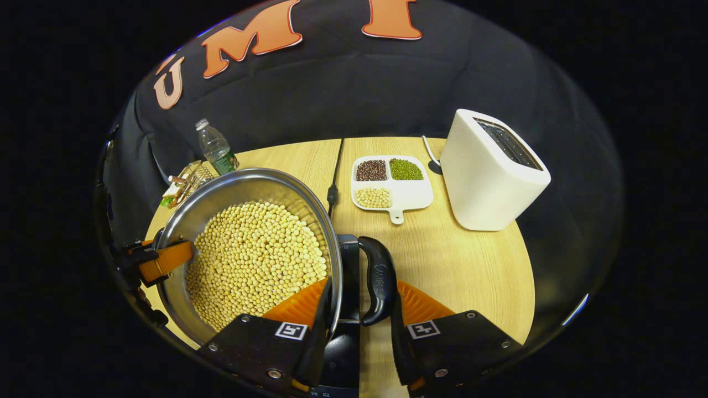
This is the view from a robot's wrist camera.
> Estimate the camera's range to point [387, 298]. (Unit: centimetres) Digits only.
11
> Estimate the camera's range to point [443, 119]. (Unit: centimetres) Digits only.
45
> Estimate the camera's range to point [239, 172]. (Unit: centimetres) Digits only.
18
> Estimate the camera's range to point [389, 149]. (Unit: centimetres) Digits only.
35
